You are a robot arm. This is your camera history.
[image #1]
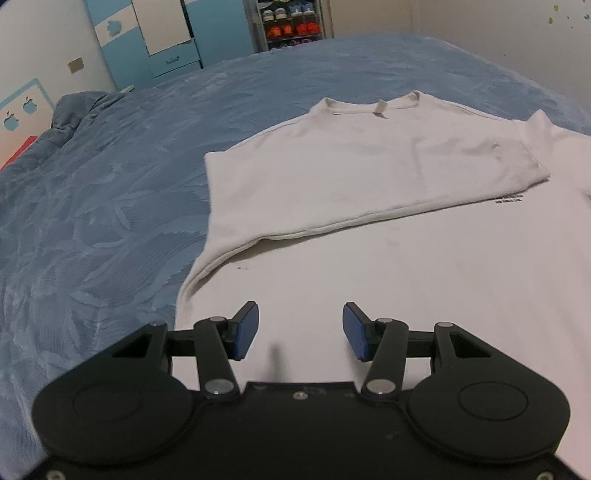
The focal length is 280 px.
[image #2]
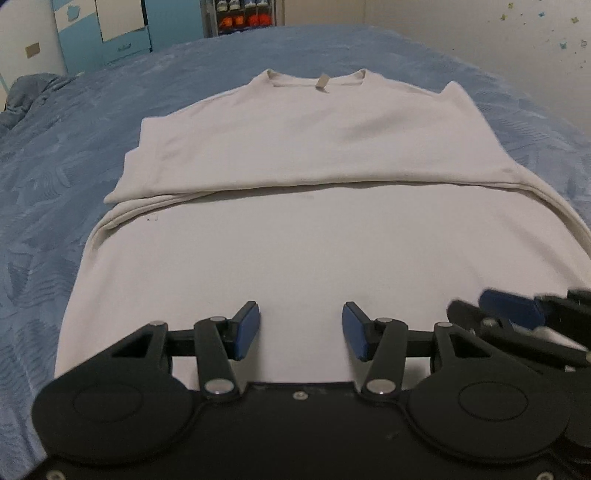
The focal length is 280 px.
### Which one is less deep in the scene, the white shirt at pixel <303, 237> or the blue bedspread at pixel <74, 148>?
the white shirt

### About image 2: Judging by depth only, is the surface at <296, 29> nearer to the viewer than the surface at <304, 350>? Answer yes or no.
no

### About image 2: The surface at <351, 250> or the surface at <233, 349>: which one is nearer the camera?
the surface at <233, 349>

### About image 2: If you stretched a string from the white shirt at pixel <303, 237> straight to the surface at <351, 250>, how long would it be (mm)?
32mm

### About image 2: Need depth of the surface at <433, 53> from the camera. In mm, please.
493mm

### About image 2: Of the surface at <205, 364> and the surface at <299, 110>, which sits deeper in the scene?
the surface at <299, 110>

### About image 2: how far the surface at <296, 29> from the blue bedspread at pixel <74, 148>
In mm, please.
757mm

